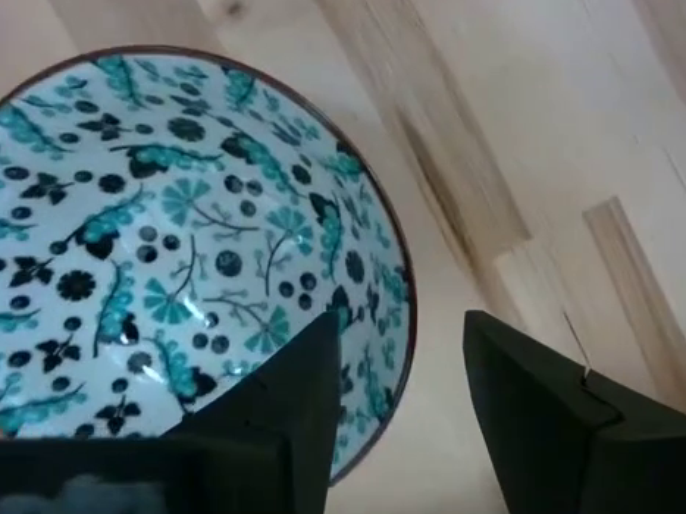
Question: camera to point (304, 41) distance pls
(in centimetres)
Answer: 15.4 centimetres, roughly.

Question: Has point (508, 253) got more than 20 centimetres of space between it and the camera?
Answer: No

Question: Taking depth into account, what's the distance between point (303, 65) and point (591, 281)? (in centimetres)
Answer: Estimated: 11.9 centimetres.

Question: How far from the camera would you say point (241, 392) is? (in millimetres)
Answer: Roughly 69 millimetres from the viewpoint.

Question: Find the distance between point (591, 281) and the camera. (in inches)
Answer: Approximately 6.1 inches.

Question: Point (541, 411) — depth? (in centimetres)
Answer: Estimated at 7.1 centimetres.

